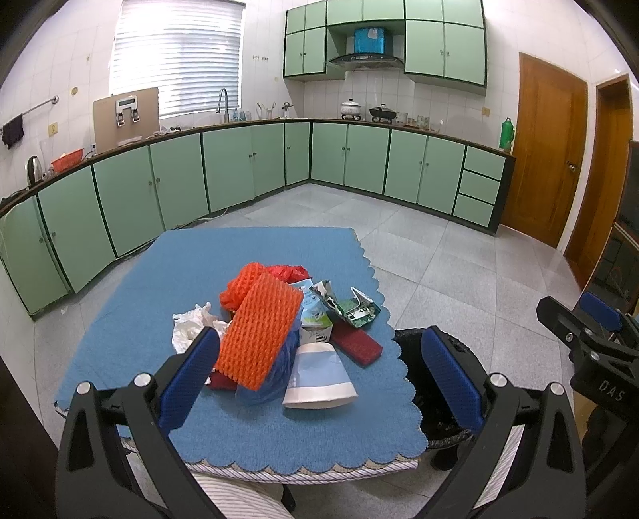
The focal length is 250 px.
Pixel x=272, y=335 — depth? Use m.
approximately 0.258 m
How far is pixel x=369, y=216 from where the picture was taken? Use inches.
approximately 78.4 in
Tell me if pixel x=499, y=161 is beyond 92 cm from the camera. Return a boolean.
true
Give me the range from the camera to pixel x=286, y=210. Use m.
approximately 2.039 m
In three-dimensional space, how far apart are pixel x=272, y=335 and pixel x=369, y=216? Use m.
approximately 1.846 m
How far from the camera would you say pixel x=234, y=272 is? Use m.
approximately 0.465 m
